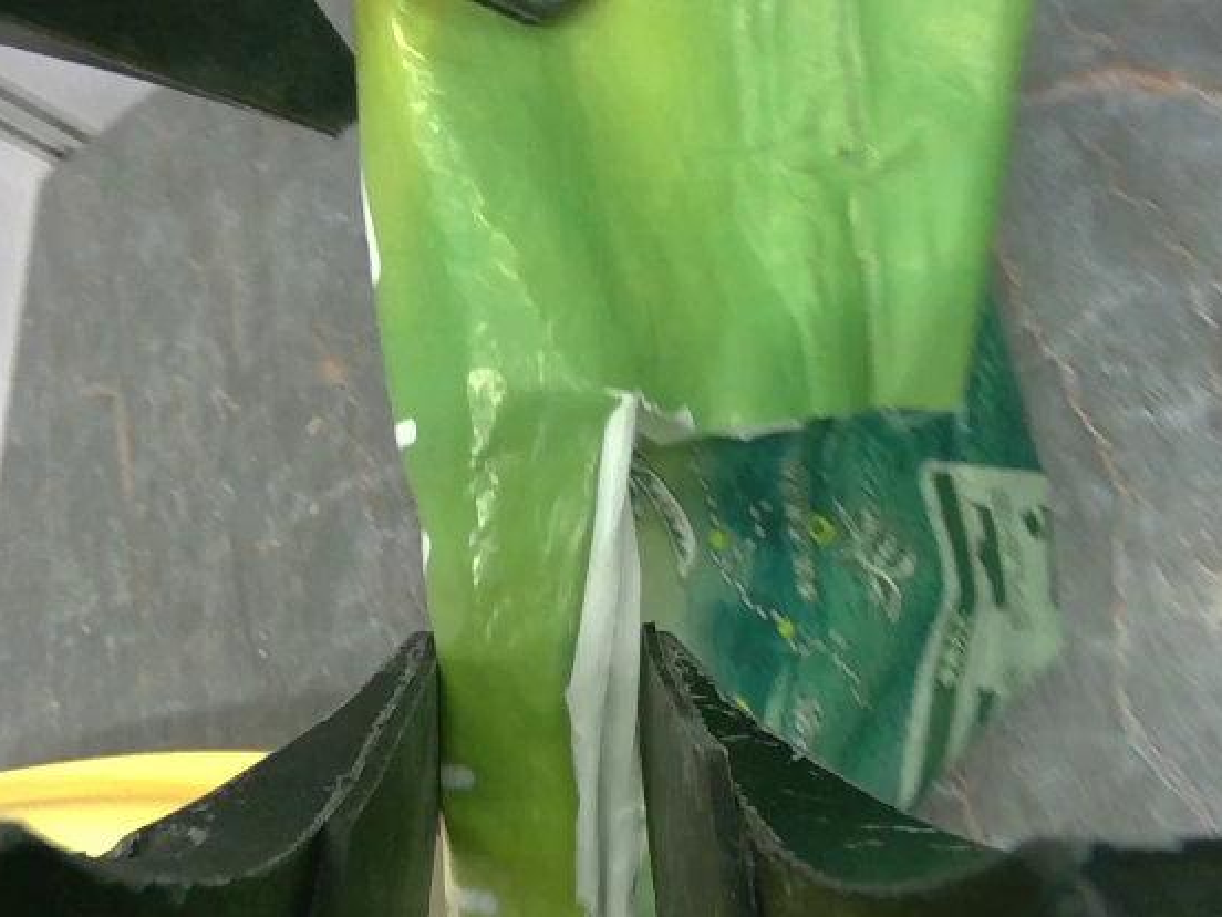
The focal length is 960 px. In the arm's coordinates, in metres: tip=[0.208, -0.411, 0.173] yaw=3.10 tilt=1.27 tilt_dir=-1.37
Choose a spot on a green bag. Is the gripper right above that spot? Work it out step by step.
Green bag: pixel (682, 178)
Going straight down, the gripper lands at: (892, 734)
Offset right in the image ≈ 0.032 m (as if seen from straight overhead; perspective puts the point's pixel left of the landing spot)
Offset up in the image ≈ 0.069 m
Image right, in the arm's axes = (cos(yaw), sin(yaw)) = (cos(3.10), sin(3.10)) = (-0.999, 0.042)
Image up, in the arm's axes = (-sin(yaw), cos(yaw)) = (-0.042, -0.999)
Move = offset right × image right + offset up × image up = 0.032 × (-0.999, 0.042) + 0.069 × (-0.042, -0.999) = (-0.035, -0.068) m
Target = tip + move = (0.208, -0.411) + (-0.035, -0.068) = (0.173, -0.479) m
Length of the move = √((-0.035)² + (-0.068)²) = 0.076 m
Lined up (within 0.02 m)? 0.076 ≥ 0.02, so no
